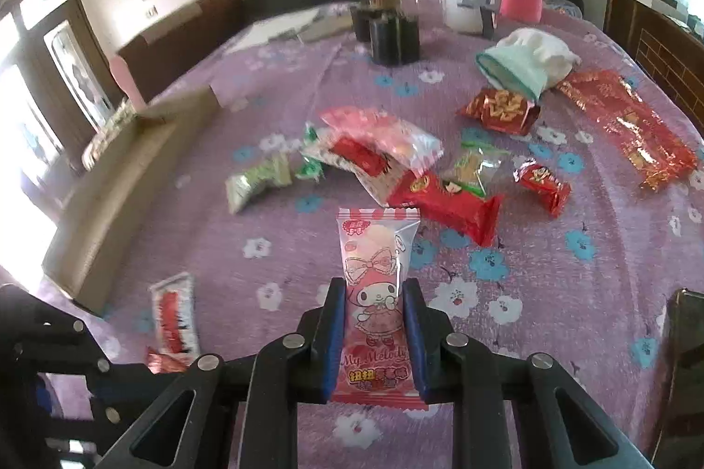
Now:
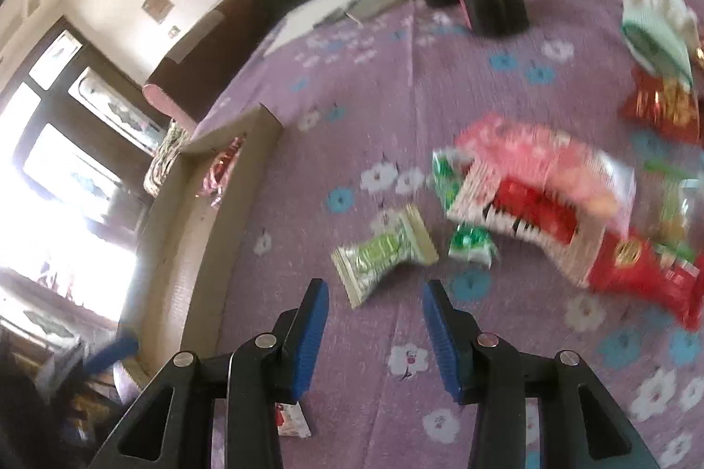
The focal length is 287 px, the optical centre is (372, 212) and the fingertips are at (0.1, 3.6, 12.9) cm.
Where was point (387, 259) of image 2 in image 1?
[258, 178]
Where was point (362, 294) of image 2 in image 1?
[238, 203]
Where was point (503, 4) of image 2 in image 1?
[399, 42]
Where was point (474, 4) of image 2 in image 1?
[378, 40]
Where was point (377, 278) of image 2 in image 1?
[249, 191]
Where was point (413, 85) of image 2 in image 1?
[316, 89]
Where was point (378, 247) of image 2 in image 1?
[255, 172]
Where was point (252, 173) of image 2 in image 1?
[188, 134]
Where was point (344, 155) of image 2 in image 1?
[255, 128]
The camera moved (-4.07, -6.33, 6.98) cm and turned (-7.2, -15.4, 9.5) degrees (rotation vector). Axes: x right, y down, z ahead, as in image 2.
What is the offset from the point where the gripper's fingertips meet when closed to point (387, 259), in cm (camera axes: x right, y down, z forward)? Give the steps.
Same point in image 1: (258, 178)
Lens distortion: small
Corrected for the turn = (258, 178) rotated by (7.2, 15.4, -9.5) degrees = (332, 157)
Parallax in y = 157 − 259 = -102 px
Pixels from centre = 157 − 212 = -55 px
Depth = (focal length × move down − pixels from centre × move ahead) / parallax = (287 × (-6.33) − (-55) × 6.98) / (-102) = (-1816.71 − (-383.9)) / (-102) = -1432.81 / (-102) = 14.0 cm
Right of the camera = (x − centre x) × depth / focal length = (387 − 372) × 14.0 / 287 = 0.7 cm
Down from the camera = (y − centre y) × depth / focal length = (259 − 212) × 14.0 / 287 = 2.3 cm
Offset = (right, down, depth) − fingertips = (0.7, 2.3, 14.0) − (0.1, 3.6, 12.9) = (0.6, -1.3, 1.1) cm
Is that point where the fingertips would close? maybe
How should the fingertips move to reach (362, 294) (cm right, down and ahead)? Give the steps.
Same point in image 1: (238, 203)
Lens distortion: small
Corrected for the turn = (238, 203) rotated by (7.2, 15.4, -9.5) degrees = (320, 183)
Parallax in y = 183 − 294 = -111 px
Pixels from centre = 183 − 212 = -29 px
Depth = (focal length × move down − pixels from centre × move ahead) / parallax = (287 × (-6.33) − (-29) × 6.98) / (-111) = (-1816.71 − (-202.42)) / (-111) = -1614.29 / (-111) = 14.5 cm
Right of the camera = (x − centre x) × depth / focal length = (362 − 372) × 14.5 / 287 = -0.5 cm
Down from the camera = (y − centre y) × depth / focal length = (294 − 212) × 14.5 / 287 = 4.1 cm
Offset = (right, down, depth) − fingertips = (-0.5, 4.1, 14.5) − (0.1, 3.6, 12.9) = (-0.6, 0.5, 1.6) cm
Is that point where the fingertips would close? maybe
